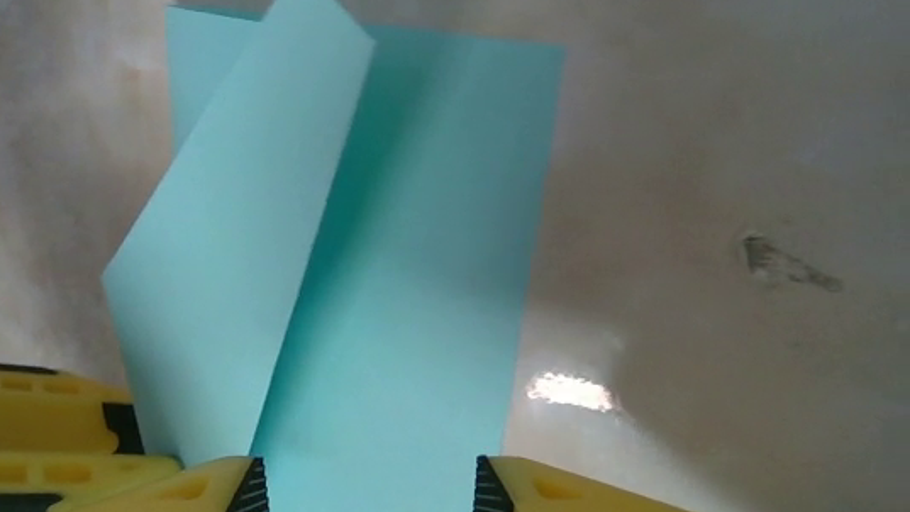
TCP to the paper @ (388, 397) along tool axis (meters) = 0.037
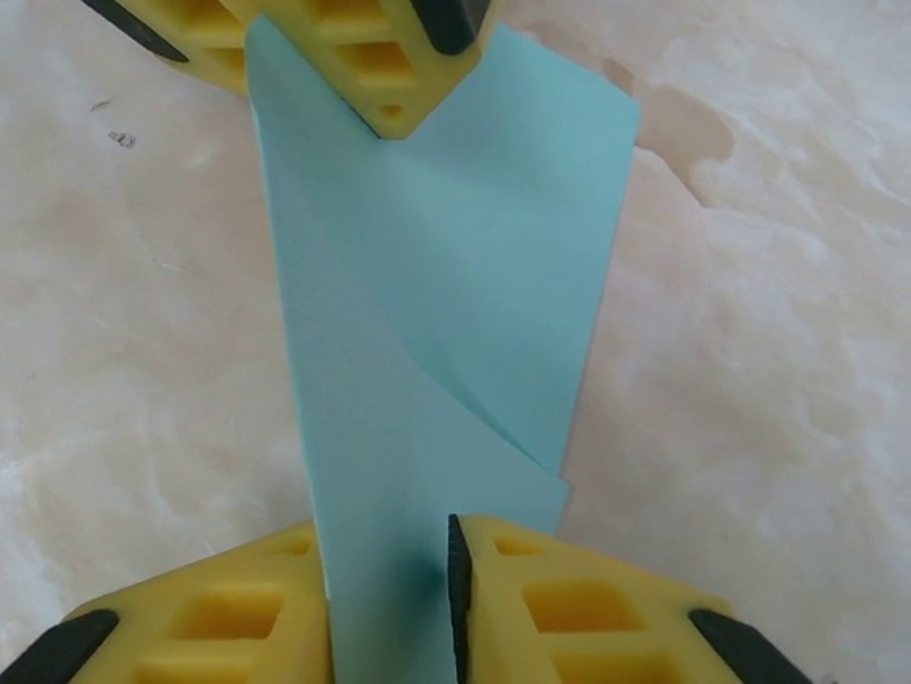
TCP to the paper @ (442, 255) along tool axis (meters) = 0.050
